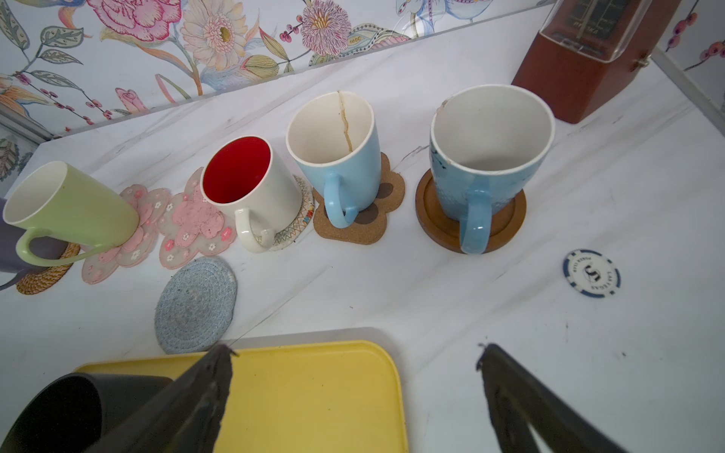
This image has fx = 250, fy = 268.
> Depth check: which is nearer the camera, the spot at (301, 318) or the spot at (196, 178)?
spot at (301, 318)
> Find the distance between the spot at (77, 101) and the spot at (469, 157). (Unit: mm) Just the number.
799
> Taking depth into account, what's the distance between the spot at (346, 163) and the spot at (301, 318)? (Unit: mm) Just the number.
162
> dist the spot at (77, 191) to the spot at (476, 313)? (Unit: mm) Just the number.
468
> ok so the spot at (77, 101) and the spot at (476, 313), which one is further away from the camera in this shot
spot at (77, 101)
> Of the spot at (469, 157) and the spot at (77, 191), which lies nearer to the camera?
spot at (469, 157)
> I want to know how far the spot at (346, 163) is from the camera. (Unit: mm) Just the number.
209
